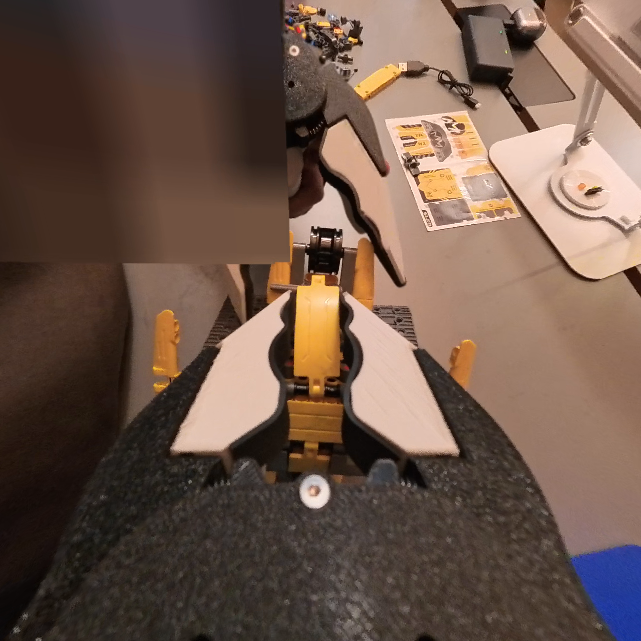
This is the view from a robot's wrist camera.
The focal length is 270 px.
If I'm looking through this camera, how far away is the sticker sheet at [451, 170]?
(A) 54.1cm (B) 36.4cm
(B)
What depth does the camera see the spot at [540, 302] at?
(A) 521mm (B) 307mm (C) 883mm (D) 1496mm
(B)
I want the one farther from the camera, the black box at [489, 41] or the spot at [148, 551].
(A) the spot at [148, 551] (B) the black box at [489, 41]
(B)
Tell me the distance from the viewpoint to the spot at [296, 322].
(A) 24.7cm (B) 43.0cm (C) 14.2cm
(C)
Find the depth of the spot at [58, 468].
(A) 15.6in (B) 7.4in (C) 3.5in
(B)
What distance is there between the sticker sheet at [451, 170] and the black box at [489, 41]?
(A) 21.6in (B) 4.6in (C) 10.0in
(C)
